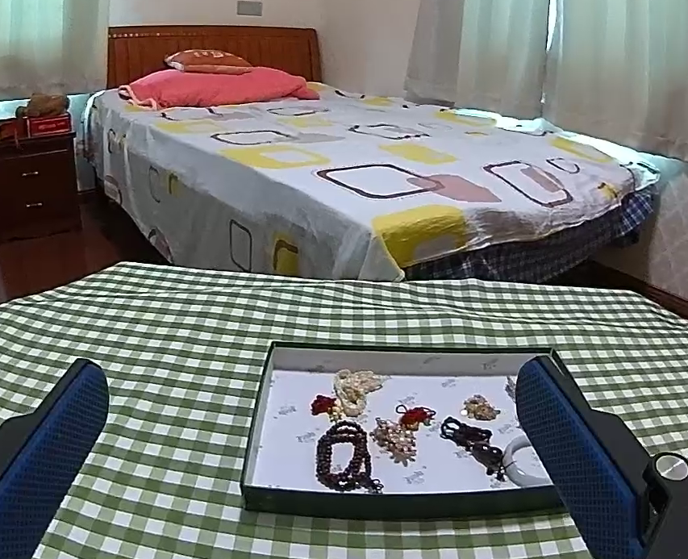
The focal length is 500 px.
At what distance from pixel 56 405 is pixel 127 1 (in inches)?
107.73

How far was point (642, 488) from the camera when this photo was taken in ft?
0.23

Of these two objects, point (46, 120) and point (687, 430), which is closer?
point (687, 430)

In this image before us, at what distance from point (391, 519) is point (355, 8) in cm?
287.3

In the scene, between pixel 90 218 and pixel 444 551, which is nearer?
pixel 444 551

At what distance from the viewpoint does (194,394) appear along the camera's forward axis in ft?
1.64

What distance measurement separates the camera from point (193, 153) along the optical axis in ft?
4.17

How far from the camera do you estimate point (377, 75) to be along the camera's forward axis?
264.6 cm

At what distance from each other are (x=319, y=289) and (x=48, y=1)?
2.19 m

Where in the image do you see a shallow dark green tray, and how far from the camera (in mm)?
(394, 503), 363 mm

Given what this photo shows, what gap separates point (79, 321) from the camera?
0.59 metres

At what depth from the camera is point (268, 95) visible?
2.27 m

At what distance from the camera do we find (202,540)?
1.118ft

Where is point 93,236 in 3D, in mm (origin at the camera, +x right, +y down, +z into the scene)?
(-1128, -173, 2038)

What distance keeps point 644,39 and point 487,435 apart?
5.512ft

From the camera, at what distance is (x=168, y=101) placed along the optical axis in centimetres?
200.4

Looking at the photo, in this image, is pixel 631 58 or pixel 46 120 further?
pixel 46 120

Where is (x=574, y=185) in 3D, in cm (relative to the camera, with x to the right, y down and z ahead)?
(69.2, -26.5, 135.4)
